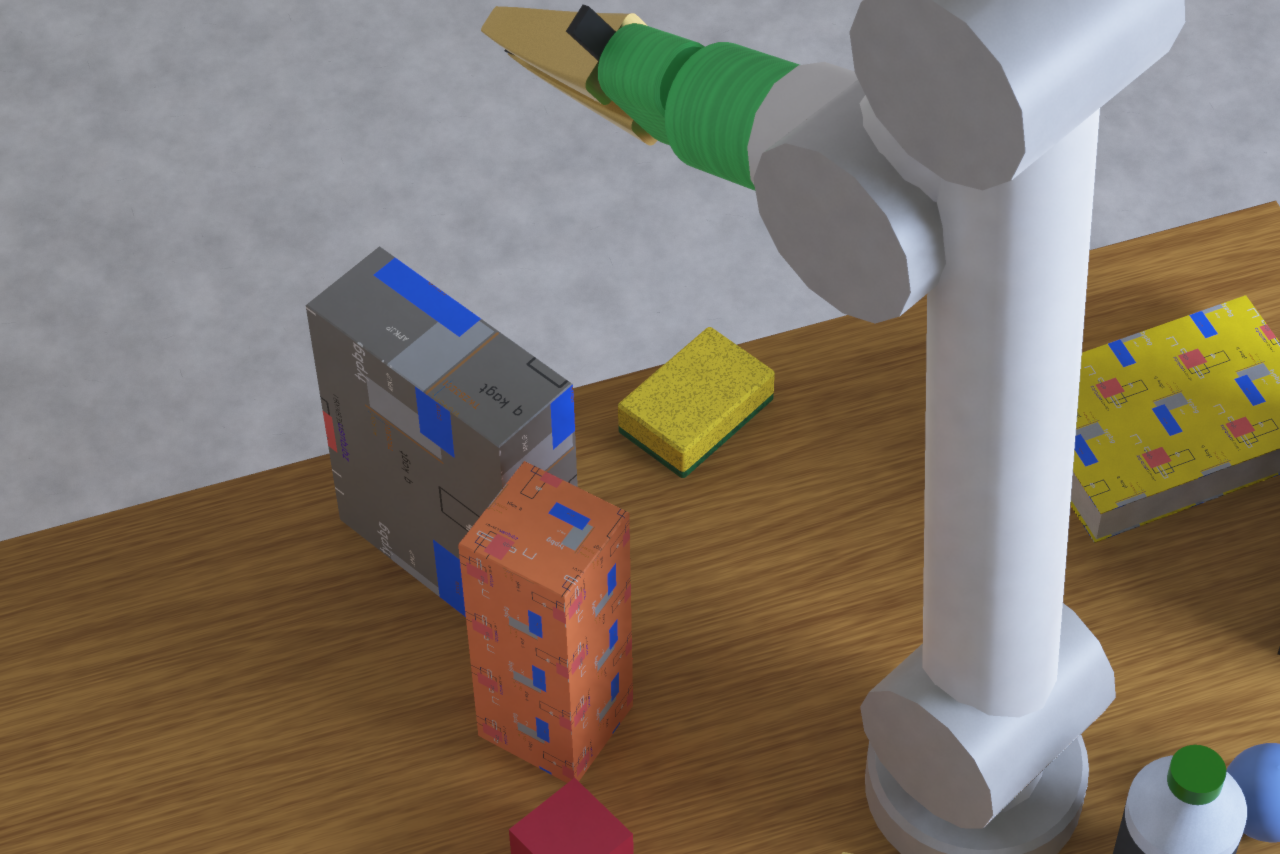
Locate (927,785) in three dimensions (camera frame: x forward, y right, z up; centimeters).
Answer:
(157.7, 16.1, -20.0)

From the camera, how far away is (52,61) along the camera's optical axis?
3127mm

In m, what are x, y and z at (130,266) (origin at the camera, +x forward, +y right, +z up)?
(2.946, -0.532, 0.168)

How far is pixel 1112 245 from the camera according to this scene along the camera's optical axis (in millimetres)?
1912

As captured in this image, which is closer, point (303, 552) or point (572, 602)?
point (572, 602)

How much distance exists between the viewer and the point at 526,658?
157.6 centimetres

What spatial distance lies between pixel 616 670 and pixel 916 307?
15.15 inches

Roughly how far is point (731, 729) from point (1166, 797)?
0.920 ft

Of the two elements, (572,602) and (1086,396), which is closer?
(572,602)

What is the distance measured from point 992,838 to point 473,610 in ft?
1.056

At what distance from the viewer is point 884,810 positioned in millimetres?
1617

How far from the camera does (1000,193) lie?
1.228 meters

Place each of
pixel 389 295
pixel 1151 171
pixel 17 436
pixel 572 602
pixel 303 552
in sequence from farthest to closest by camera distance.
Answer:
pixel 1151 171 > pixel 17 436 > pixel 303 552 > pixel 389 295 > pixel 572 602

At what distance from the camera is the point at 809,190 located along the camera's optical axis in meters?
1.283

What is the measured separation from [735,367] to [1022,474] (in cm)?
46.1

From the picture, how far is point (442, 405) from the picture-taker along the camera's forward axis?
1.565 metres

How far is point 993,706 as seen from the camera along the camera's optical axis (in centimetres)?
152.0
